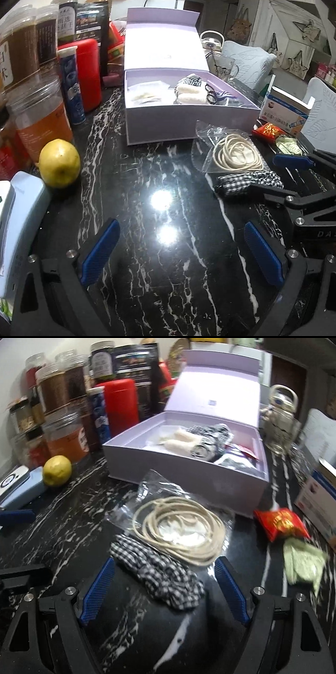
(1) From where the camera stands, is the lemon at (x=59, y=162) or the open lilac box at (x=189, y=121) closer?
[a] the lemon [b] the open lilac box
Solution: [a]
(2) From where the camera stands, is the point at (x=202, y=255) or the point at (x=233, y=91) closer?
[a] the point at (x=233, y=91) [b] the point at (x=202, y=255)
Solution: [b]
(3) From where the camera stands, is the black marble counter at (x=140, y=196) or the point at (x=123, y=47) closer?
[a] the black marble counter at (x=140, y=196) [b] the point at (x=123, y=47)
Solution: [a]
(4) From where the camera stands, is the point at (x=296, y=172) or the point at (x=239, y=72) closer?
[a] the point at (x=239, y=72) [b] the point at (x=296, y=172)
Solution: [b]
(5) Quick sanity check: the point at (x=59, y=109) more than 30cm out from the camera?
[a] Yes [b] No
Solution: [b]
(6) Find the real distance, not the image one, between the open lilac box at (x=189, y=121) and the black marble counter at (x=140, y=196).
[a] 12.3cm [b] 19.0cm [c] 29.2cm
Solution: [a]
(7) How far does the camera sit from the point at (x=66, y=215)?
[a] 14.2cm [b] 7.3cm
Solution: [a]
